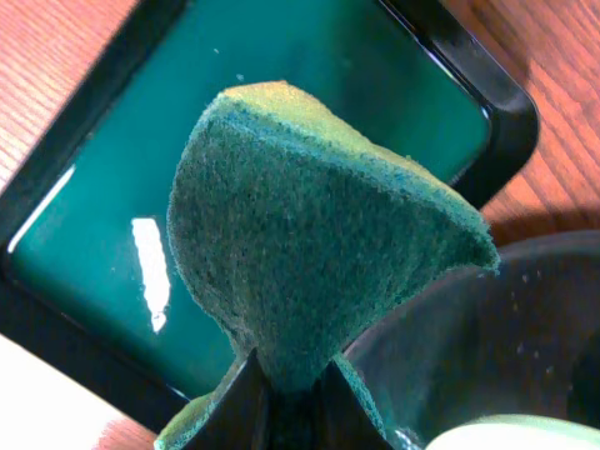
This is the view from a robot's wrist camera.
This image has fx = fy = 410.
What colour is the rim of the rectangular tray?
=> Black
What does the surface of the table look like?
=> It has a reddish-brown wood grain with darker streaks running through it.
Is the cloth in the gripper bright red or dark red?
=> Green
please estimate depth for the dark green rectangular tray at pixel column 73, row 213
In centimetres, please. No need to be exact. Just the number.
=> 23
